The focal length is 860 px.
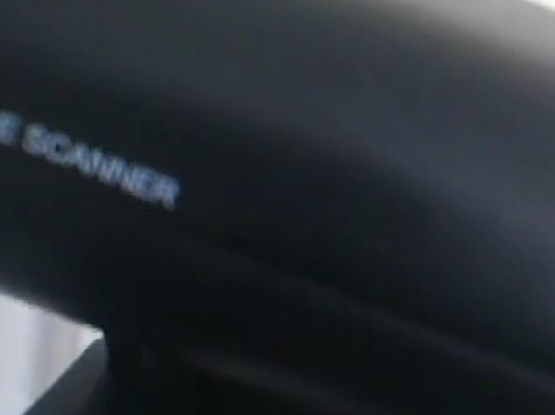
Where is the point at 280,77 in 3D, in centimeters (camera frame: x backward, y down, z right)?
(-6.0, -0.9, 0.0)

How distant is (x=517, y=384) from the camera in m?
0.064

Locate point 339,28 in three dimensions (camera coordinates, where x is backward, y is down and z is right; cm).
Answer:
(-6.2, -1.3, 0.5)

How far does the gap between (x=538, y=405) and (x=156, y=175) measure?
0.033 metres

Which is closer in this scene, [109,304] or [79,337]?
[109,304]

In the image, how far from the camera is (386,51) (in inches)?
2.46

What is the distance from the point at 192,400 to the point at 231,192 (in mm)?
42

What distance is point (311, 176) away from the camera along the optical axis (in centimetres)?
6.0

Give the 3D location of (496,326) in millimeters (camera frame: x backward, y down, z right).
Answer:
(-62, 9, 16)

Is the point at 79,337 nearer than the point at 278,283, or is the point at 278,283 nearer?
the point at 278,283

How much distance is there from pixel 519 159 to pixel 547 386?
17 millimetres

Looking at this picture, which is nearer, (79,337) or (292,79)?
(292,79)

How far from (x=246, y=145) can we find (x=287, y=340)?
1.6 centimetres

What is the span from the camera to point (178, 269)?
6.3 cm

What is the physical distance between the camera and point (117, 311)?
0.067 metres

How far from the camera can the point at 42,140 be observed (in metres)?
0.060

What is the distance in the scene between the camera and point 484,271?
0.061m

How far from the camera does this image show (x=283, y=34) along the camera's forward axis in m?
0.061

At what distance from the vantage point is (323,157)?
60mm
